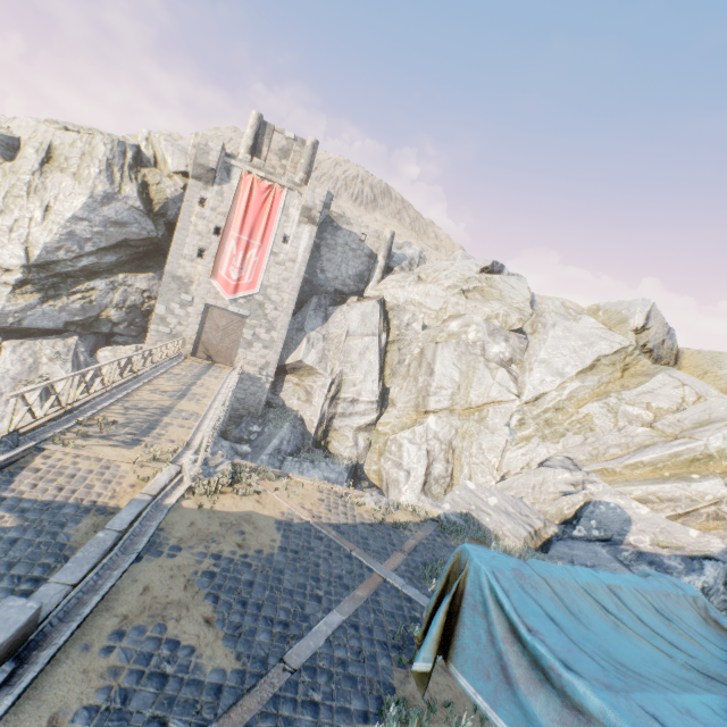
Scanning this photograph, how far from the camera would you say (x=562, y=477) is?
51.5 ft

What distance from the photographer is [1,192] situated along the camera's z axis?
23.3 m

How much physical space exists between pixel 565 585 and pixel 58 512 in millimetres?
9082

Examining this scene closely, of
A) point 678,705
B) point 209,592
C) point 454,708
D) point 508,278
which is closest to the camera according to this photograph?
point 678,705

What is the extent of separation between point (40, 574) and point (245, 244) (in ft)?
76.3

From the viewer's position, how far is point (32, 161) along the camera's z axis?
23.9 metres

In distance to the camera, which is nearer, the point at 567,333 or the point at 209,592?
the point at 209,592

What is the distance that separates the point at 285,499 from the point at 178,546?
335 cm

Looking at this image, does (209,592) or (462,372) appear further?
(462,372)

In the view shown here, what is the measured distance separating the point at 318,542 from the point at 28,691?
530 centimetres

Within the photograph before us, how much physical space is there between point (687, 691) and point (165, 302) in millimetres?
28615

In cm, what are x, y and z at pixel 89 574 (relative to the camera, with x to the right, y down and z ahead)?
(-436, 335, 577)

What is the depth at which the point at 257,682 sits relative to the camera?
493 centimetres

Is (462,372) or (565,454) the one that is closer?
(565,454)

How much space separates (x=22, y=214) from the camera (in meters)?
23.0

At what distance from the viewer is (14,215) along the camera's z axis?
75.4 ft

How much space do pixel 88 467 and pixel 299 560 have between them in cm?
567

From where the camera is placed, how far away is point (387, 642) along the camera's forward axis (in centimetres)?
631

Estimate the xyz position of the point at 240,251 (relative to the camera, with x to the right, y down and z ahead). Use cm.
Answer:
(-877, -796, 2586)

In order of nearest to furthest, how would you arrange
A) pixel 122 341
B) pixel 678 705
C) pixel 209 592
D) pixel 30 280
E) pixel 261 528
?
pixel 678 705 → pixel 209 592 → pixel 261 528 → pixel 30 280 → pixel 122 341

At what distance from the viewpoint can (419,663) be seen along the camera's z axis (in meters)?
3.67

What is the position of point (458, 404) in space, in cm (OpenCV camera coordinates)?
(606, 265, 2322)

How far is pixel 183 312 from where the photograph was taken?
84.3 feet
